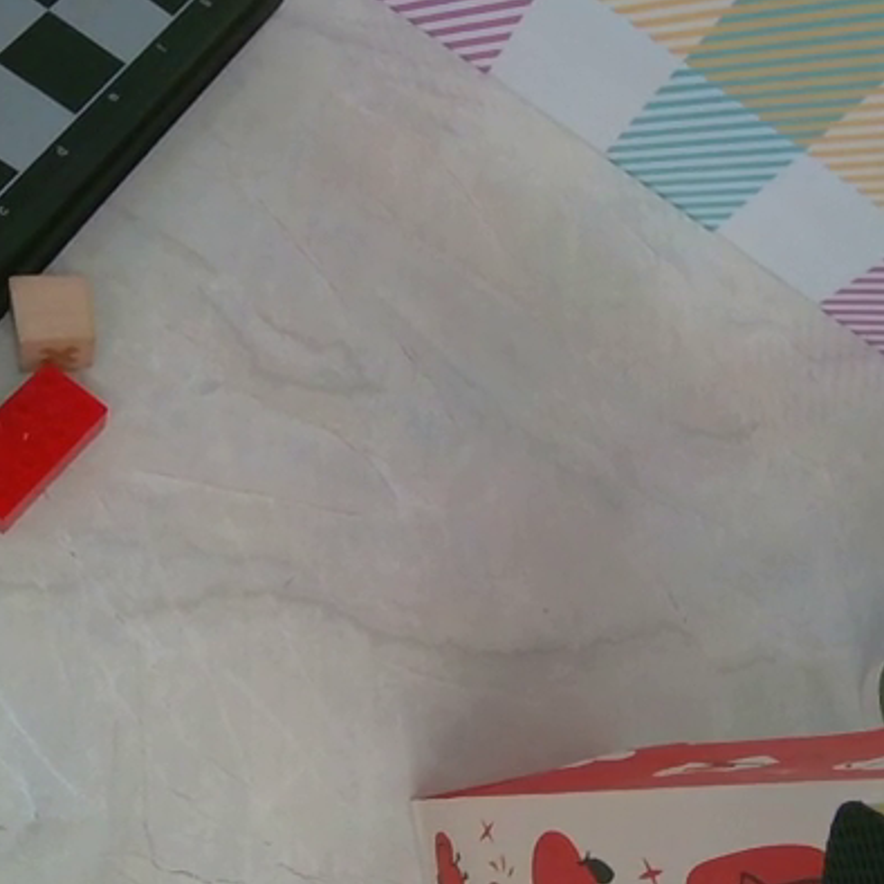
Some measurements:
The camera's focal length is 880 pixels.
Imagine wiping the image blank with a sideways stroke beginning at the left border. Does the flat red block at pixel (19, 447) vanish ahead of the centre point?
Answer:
yes
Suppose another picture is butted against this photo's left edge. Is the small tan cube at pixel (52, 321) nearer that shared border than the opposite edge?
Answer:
yes
